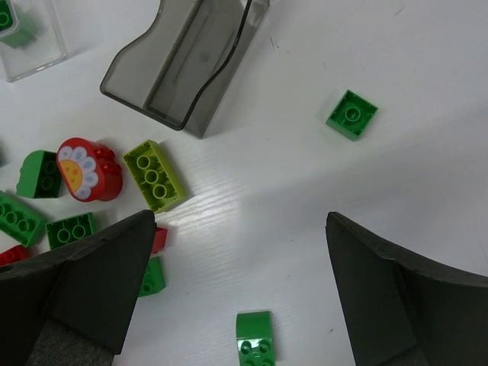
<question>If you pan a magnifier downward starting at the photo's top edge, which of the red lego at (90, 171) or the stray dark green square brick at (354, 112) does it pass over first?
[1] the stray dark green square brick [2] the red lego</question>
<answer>[1]</answer>
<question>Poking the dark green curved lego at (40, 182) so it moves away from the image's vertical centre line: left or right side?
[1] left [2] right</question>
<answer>[2]</answer>
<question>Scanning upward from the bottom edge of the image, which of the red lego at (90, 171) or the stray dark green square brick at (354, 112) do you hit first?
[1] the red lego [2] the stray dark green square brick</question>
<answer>[1]</answer>
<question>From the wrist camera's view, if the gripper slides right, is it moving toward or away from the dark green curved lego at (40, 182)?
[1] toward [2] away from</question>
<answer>[2]</answer>
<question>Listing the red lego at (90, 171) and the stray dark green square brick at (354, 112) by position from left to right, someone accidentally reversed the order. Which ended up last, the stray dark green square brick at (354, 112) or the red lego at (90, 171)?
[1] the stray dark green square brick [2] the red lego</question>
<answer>[2]</answer>
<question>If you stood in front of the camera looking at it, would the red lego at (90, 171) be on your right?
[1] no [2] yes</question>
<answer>[2]</answer>
